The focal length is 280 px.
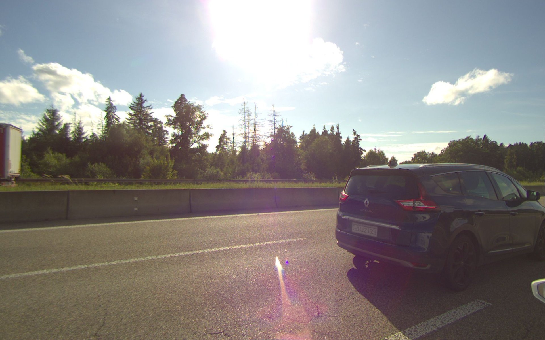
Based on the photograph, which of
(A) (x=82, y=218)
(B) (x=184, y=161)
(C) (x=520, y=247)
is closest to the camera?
(C) (x=520, y=247)

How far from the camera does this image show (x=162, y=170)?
3091cm

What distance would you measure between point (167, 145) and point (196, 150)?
8826mm

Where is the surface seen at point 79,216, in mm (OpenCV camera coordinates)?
(-5613, 1245, 8054)

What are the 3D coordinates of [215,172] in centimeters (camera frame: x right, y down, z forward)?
(-1322, -1, 6278)

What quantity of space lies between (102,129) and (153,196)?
7620cm

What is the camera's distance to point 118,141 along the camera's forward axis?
2364 inches

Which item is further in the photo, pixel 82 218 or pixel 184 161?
pixel 184 161

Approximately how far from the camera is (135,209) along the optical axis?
8.90 metres

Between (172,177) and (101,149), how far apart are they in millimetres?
40417

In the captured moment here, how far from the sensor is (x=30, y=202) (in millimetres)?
7736

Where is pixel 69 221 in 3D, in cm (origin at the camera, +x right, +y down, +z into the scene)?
(-547, 126, 746)

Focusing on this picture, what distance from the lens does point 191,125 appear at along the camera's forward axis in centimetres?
6982

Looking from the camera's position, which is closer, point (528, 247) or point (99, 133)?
point (528, 247)

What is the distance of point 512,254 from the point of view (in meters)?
5.26

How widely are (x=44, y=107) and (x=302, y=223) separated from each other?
8276 cm

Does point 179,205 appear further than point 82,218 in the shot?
Yes

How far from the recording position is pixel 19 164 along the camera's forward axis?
16125mm

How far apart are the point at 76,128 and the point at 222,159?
34393 millimetres

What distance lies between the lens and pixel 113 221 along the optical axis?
7.64m

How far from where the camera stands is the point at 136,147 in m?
61.5

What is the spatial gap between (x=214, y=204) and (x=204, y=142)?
61895 millimetres

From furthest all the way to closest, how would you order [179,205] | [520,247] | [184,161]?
[184,161] → [179,205] → [520,247]
